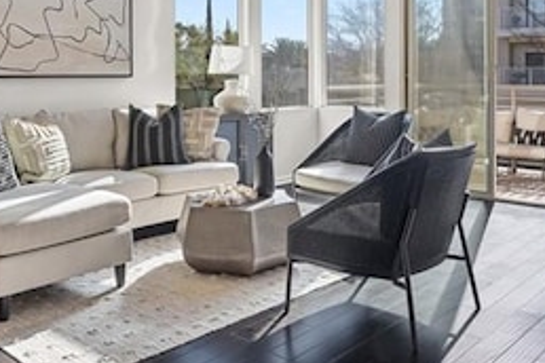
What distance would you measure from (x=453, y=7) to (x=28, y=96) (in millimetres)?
3805

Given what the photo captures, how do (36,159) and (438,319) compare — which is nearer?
(438,319)

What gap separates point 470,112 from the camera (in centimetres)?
585

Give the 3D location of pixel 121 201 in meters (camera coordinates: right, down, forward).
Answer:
(-0.81, 0.09, 3.64)

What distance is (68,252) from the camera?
11.2ft

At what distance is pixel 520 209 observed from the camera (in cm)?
527

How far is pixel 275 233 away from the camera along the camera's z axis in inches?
148

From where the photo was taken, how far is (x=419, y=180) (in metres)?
2.65

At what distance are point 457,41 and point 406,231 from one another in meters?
3.71

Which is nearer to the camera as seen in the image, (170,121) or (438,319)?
(438,319)

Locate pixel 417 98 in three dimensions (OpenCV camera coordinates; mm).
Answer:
(1485, -857, 6232)

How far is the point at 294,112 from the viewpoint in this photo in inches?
266

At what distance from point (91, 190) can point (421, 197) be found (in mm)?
1924

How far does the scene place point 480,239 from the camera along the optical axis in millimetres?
4426

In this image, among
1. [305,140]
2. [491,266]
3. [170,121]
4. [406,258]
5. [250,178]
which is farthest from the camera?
[305,140]

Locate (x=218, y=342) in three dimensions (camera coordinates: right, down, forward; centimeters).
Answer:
(-22, 68, 293)

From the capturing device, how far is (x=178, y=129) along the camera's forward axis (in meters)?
4.96

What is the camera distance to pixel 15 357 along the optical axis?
2.89 metres

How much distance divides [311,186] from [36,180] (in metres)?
1.89

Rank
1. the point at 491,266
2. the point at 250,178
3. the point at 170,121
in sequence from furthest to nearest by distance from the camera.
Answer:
the point at 250,178 → the point at 170,121 → the point at 491,266

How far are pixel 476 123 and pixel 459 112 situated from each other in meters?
0.21

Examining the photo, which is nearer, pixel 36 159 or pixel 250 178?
pixel 36 159

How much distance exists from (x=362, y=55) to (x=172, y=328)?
430cm
